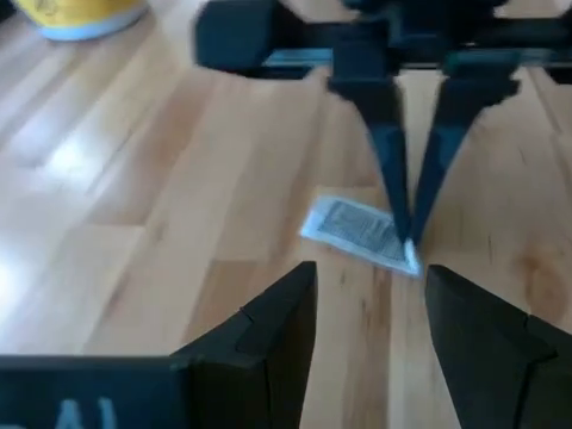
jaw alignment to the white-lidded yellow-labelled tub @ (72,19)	Left: 9.9 inches and up: 4.1 inches
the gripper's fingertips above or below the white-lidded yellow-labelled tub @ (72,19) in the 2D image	Below
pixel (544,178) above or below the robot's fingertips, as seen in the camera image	Above
